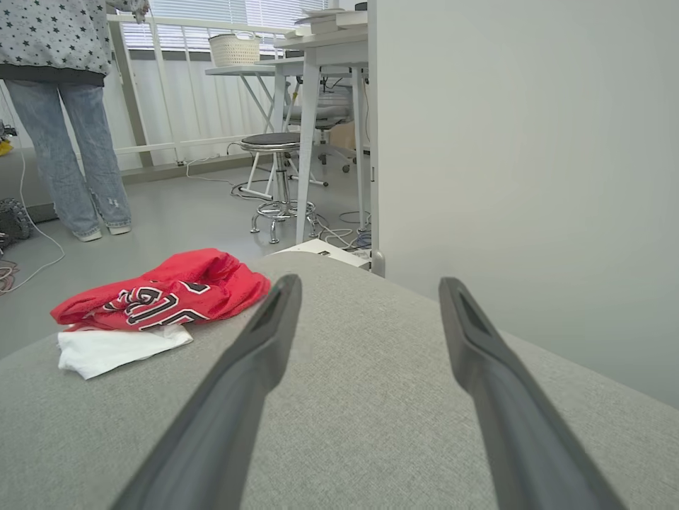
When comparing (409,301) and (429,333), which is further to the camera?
(409,301)

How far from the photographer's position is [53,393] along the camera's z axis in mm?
359

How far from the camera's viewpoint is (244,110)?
3189 mm

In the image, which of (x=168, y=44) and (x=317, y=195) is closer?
(x=317, y=195)

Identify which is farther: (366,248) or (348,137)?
(348,137)

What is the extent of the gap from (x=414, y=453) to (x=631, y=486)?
153mm

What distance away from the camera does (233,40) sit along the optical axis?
1963 millimetres

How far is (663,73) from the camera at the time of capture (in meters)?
0.363

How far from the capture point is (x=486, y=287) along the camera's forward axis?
2.142 feet

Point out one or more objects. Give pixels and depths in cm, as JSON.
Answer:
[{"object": "garment", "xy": [160, 292], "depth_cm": 40.1}]

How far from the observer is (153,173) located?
9.159 ft

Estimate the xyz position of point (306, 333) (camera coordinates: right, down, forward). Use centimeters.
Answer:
(-3.8, 9.1, 40.4)

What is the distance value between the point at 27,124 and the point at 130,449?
1.733 meters

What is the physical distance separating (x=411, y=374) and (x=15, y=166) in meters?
2.293

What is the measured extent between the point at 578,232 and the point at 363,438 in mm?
437

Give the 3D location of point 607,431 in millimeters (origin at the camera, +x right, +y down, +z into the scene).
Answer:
(220, 145, 269)

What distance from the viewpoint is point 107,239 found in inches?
68.54

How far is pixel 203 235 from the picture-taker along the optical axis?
172.3 centimetres
